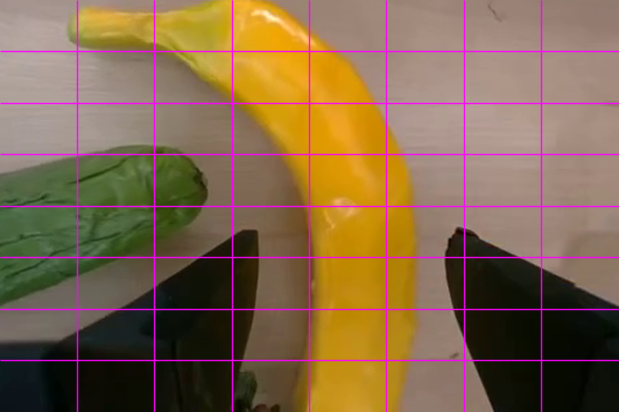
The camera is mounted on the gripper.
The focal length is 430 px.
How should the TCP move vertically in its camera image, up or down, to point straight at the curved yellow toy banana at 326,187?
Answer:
up
